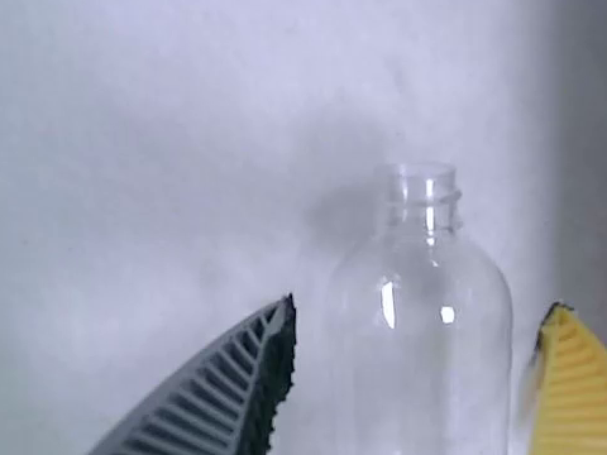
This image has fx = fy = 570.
By my estimate, the point at (x=564, y=353) is 11 cm from the camera.
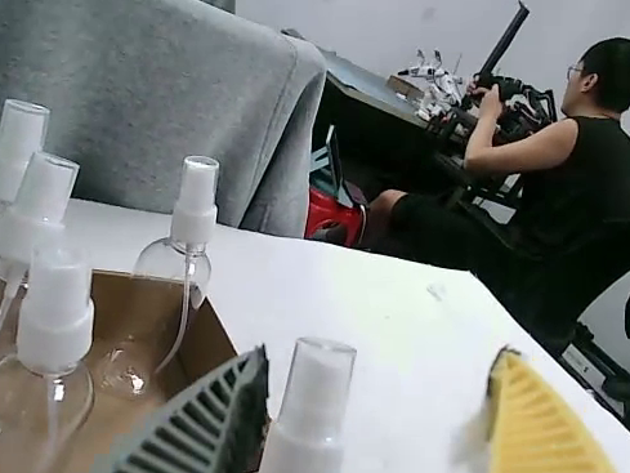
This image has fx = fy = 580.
By my estimate, the box located at (x=161, y=313) is 34 cm from the camera.
